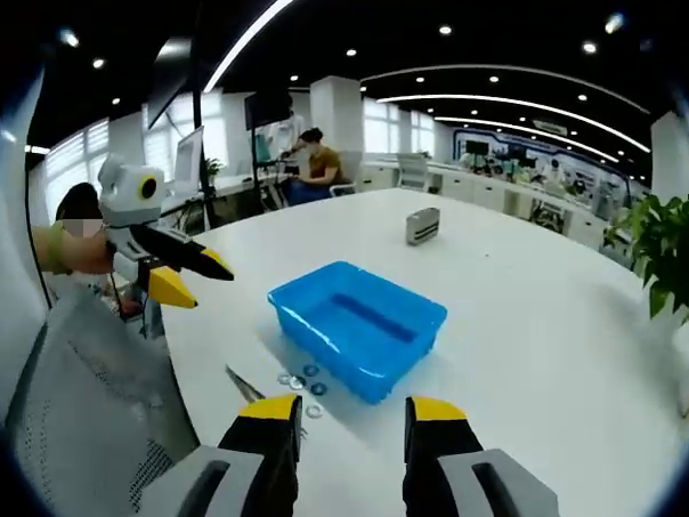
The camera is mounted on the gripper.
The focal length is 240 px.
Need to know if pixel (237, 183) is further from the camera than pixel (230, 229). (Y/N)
Y

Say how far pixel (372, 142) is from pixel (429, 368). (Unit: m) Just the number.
5.76

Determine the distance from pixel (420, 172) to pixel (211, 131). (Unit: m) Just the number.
3.43

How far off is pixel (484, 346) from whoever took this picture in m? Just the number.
0.24

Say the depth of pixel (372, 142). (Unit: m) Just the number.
5.18

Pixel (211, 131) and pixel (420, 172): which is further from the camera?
pixel (211, 131)

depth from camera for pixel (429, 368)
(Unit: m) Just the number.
0.22

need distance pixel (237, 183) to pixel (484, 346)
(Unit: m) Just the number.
2.29

